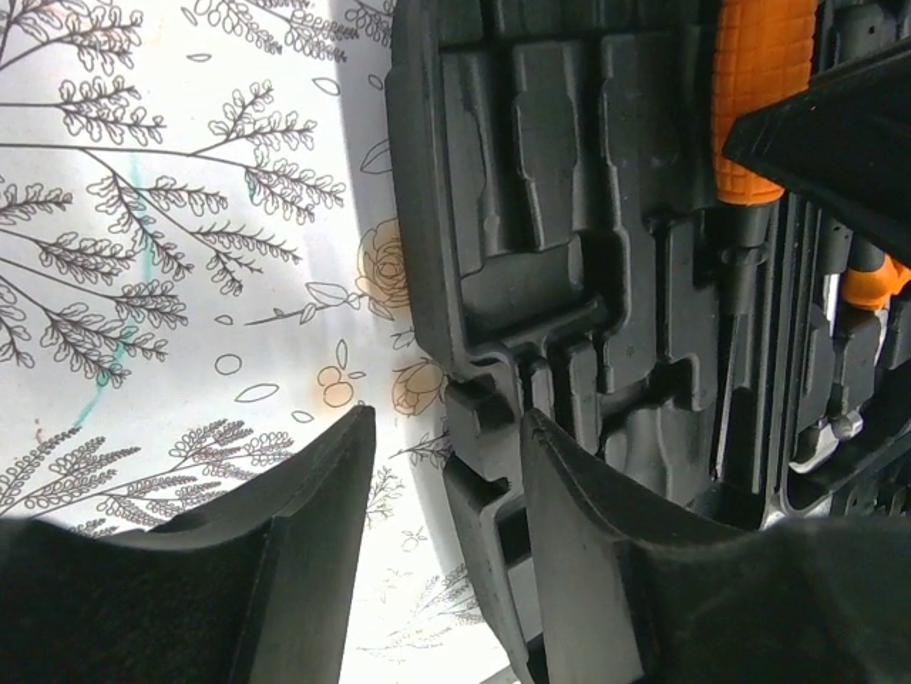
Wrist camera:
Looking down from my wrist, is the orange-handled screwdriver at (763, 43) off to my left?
No.
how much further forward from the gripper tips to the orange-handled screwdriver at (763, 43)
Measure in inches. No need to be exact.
3
